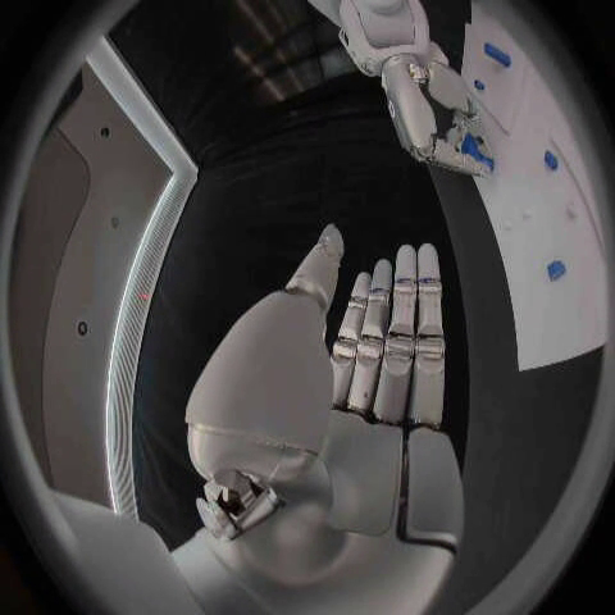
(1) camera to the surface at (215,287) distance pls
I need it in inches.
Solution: About 29.2 inches
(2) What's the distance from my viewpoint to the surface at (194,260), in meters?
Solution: About 0.854 meters
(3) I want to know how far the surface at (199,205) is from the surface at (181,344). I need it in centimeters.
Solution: About 84.0 centimeters
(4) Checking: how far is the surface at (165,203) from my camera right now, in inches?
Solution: About 39.7 inches
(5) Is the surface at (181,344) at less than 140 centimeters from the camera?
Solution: Yes
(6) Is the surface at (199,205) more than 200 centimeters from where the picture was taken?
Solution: No
